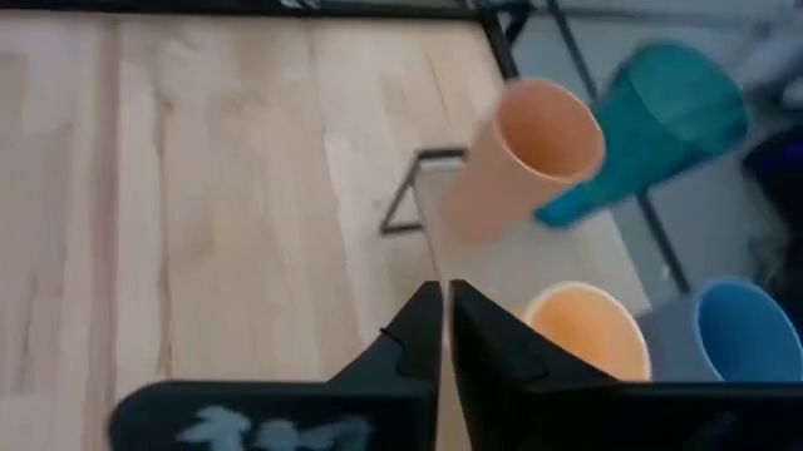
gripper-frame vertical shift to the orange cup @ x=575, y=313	Down: 0.090 metres
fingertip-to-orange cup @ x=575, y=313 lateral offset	Right: 0.101 metres
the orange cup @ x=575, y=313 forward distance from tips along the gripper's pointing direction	0.130 metres
